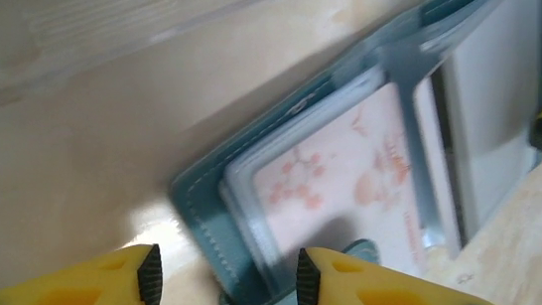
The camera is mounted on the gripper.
Tell me which way, left or right, the TCP should go for the card holder at 408,49.
right
Is the card holder at 408,49 beyond where the jaws end up after a 0.095 meters advance along their pointing direction?
nope
From the gripper's perspective, how far above or below its aim is the card holder at 408,49? Report lengths in metres. Leave out the unit. Count down as positive.
-0.041
